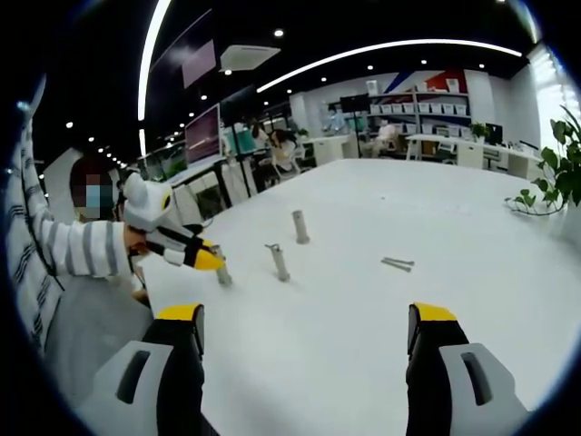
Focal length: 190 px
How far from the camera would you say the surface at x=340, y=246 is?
approx. 0.349m
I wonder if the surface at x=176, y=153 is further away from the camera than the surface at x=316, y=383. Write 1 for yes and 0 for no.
1
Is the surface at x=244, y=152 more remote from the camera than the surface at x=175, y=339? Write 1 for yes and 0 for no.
1
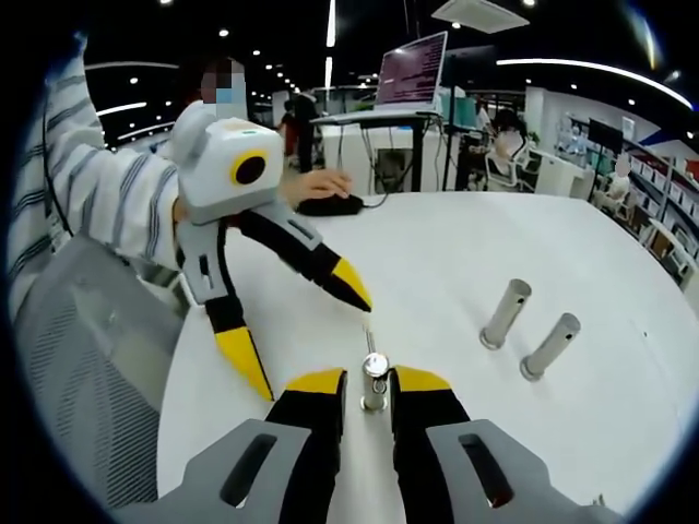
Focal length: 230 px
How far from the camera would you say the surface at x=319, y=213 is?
approx. 0.377m
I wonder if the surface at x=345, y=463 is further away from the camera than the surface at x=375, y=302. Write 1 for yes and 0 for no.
0
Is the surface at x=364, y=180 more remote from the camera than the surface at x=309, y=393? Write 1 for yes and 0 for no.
1
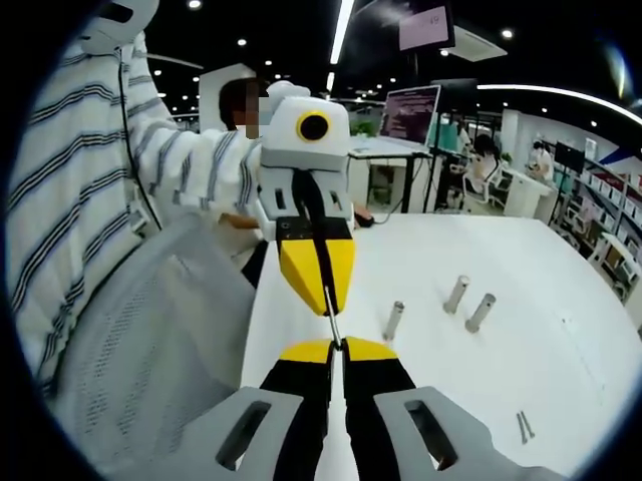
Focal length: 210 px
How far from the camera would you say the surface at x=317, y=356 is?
approx. 0.087m
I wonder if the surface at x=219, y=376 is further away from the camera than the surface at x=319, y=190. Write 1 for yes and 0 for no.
1
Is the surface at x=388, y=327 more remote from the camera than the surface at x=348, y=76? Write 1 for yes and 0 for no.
0
